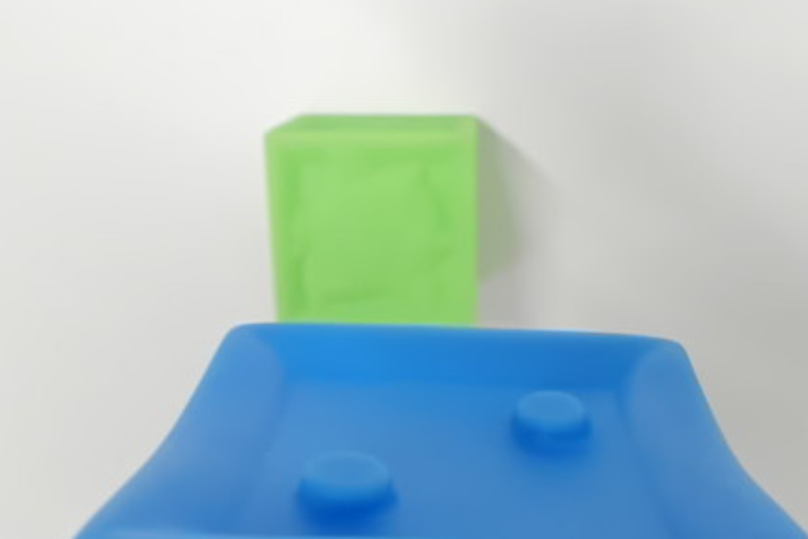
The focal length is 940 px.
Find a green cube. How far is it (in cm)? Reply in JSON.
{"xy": [369, 191], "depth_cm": 24.1}
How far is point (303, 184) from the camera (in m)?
0.24
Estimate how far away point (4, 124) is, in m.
0.28
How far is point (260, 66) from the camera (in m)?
0.28
